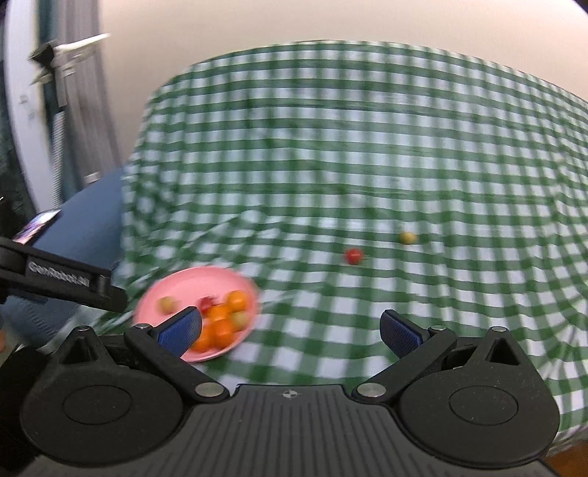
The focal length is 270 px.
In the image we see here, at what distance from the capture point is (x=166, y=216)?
625 mm

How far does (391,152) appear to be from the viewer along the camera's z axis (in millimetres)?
614

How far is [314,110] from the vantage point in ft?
2.097

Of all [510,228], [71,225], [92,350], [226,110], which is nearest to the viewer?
[92,350]

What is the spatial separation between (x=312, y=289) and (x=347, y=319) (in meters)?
0.085

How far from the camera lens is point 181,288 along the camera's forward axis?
1.486 feet

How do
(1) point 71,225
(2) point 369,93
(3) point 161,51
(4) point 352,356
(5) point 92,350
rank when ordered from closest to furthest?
(5) point 92,350 < (4) point 352,356 < (1) point 71,225 < (2) point 369,93 < (3) point 161,51

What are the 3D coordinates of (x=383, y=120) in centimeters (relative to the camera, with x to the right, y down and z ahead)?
(23.1, -31.6, 61.6)

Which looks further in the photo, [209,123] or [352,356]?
[209,123]

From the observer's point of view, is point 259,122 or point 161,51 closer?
point 259,122

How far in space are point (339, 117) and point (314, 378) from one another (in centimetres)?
59.0

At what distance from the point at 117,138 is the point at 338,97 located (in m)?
0.956

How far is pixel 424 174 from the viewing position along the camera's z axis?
23.23 inches

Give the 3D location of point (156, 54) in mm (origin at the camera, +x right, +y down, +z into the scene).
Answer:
(-510, -724, 759)

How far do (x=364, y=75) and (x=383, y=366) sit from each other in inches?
26.18

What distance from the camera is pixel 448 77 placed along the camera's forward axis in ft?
1.803

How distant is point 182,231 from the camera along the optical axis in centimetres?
60.8

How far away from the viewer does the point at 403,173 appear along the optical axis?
23.80 inches

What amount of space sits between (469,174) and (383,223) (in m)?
0.264

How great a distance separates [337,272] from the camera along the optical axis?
0.486m

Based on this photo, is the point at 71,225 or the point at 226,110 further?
the point at 226,110

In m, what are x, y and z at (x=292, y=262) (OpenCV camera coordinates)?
(0.003, 0.031, 0.521)

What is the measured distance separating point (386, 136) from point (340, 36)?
392 millimetres
